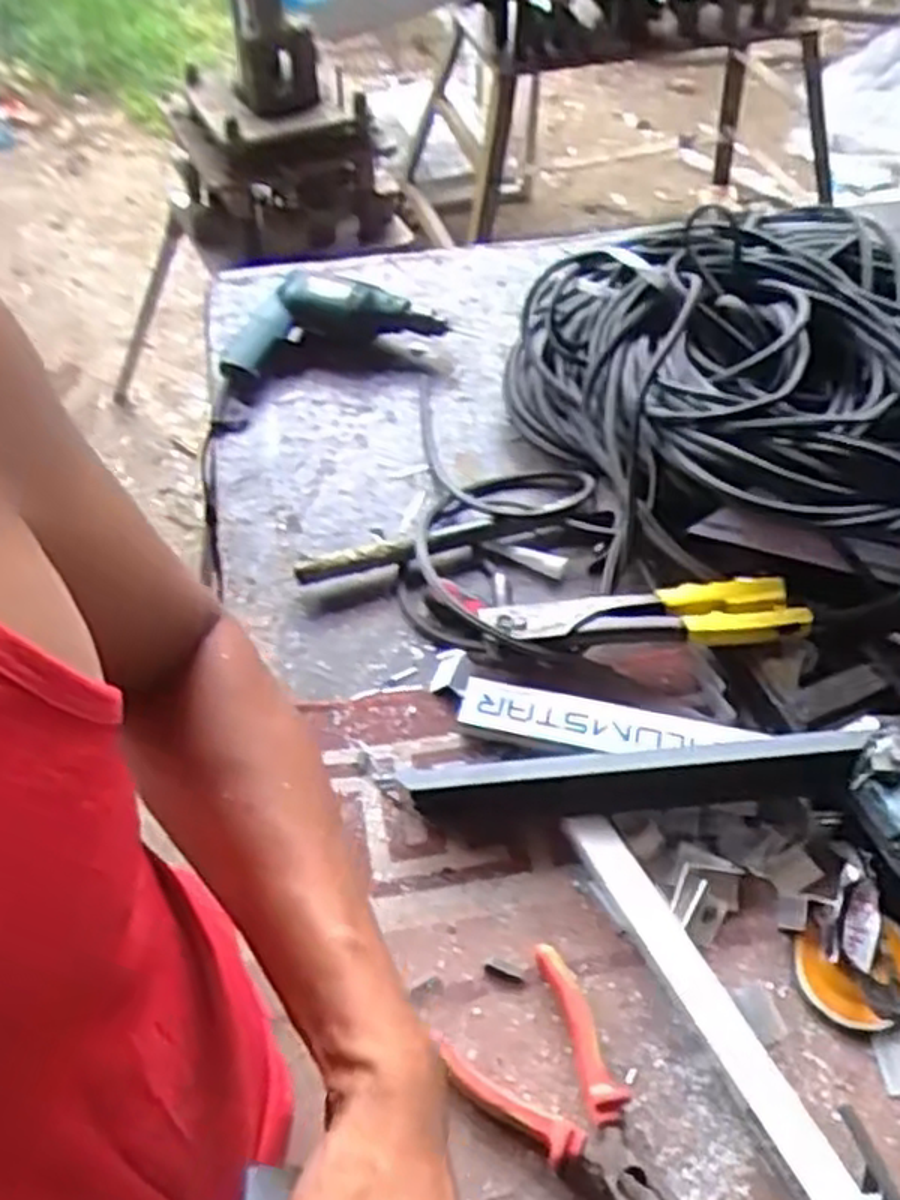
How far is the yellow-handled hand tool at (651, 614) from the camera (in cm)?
76.1
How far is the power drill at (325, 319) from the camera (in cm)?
99.6
